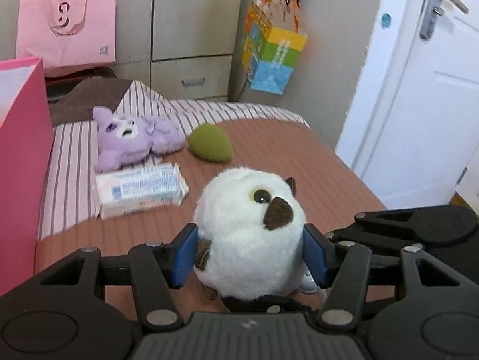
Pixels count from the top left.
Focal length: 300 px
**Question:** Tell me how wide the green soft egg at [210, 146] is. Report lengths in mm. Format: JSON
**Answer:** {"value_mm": 54}

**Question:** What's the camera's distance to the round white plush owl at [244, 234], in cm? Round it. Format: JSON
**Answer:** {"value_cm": 13}

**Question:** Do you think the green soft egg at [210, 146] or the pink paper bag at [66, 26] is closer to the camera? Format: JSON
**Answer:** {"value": "green soft egg"}

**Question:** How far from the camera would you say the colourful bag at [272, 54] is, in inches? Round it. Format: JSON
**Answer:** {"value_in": 29}

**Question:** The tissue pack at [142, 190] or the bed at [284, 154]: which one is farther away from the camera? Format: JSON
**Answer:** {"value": "bed"}

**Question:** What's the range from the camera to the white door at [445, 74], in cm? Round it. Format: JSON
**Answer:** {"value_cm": 73}

